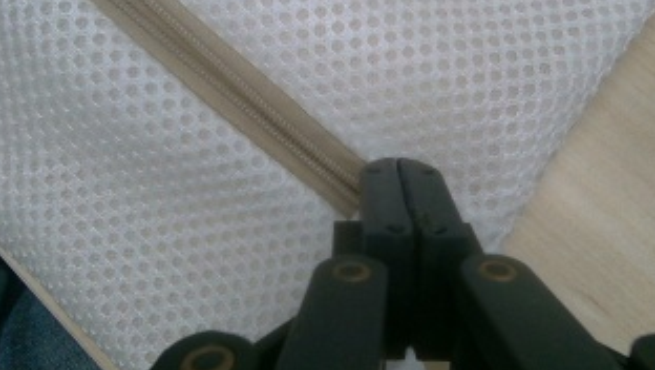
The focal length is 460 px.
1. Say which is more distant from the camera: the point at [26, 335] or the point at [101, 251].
I think the point at [26, 335].
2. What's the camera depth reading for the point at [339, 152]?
It's about 9.8 centimetres away.
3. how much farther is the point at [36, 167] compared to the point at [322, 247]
My estimate is 2.0 centimetres.
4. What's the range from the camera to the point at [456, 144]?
It's roughly 9.8 centimetres from the lens.
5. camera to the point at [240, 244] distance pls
Somewhere near 9.7 centimetres.
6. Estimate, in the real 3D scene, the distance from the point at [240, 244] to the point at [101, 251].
Approximately 3.2 centimetres.
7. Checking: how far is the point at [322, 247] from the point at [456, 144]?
Roughly 3.6 centimetres.
